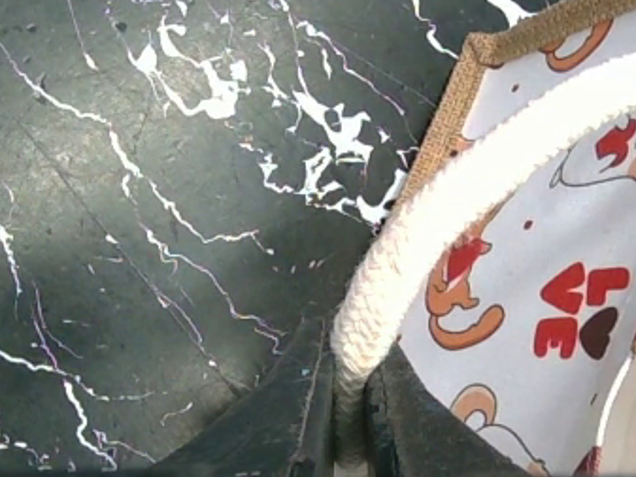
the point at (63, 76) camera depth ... 26 cm
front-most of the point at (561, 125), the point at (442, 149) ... the point at (561, 125)
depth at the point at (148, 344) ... 27 cm
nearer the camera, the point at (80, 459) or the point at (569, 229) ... the point at (569, 229)
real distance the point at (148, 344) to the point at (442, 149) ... 14 cm
